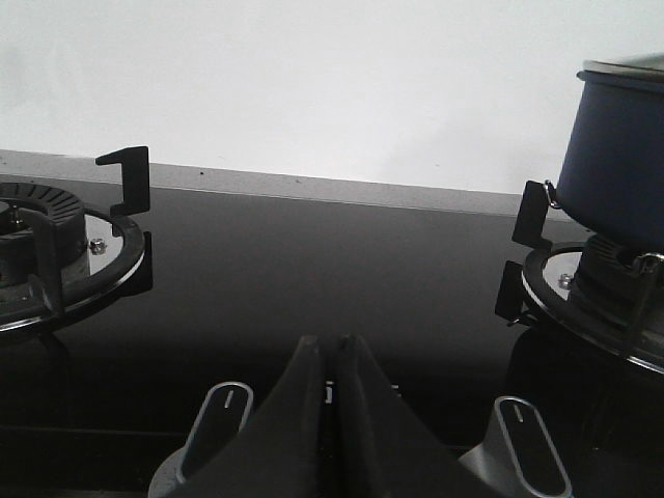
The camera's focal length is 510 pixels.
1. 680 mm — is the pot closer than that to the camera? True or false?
true
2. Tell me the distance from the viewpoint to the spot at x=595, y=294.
about 319 mm
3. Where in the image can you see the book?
I don't see any book in this image.
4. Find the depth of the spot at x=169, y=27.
about 505 mm
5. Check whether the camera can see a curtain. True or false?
false
